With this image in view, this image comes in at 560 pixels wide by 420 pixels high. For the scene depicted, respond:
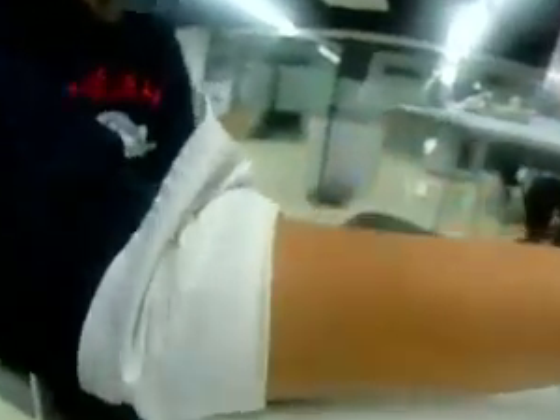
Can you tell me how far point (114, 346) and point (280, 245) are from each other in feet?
0.228

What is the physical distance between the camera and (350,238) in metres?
0.133

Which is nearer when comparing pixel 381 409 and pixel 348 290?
pixel 348 290

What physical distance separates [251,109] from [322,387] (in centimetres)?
434.8

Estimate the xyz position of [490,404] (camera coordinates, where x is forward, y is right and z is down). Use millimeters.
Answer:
(141, 91, 85)

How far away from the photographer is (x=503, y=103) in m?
3.496

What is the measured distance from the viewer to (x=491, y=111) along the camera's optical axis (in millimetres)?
3467

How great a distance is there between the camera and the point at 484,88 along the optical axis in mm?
3789

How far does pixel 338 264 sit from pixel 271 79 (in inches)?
174.44

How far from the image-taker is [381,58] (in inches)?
160.30

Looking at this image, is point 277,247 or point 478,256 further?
point 277,247

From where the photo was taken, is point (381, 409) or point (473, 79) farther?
point (473, 79)

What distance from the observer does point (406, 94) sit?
13.252 feet

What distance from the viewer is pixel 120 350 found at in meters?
0.127

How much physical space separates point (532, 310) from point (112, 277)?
141mm

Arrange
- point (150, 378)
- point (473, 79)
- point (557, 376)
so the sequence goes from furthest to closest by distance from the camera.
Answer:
point (473, 79), point (150, 378), point (557, 376)

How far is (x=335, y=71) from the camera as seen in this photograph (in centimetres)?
417.2

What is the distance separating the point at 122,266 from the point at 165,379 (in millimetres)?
42

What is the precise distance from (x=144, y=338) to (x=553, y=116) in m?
0.599

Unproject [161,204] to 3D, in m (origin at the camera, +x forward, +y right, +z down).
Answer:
(0.138, -0.043, -0.004)

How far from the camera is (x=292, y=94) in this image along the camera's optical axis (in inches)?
168.19

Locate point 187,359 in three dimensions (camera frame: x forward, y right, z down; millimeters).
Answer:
(128, -34, 48)

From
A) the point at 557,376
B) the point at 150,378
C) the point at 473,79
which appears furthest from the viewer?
the point at 473,79
